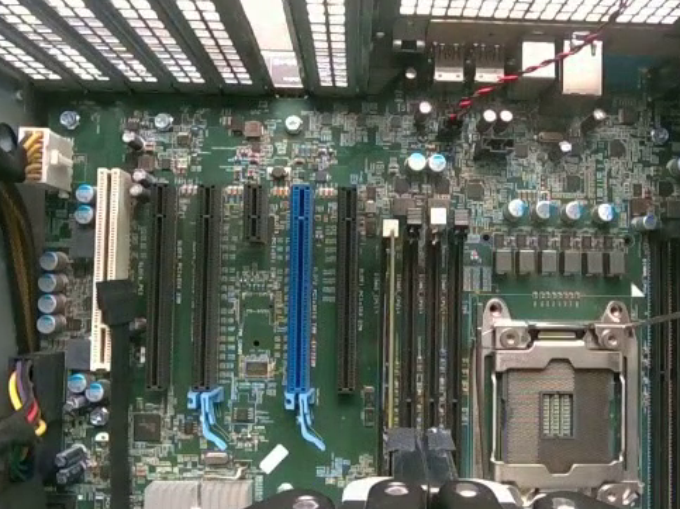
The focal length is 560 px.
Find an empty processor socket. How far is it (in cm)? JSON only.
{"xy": [561, 405], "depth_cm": 25.1}
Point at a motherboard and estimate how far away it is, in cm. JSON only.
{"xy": [286, 131], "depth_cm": 25.3}
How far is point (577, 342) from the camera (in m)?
0.25
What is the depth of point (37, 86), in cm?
24.3
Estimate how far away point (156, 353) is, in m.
0.24
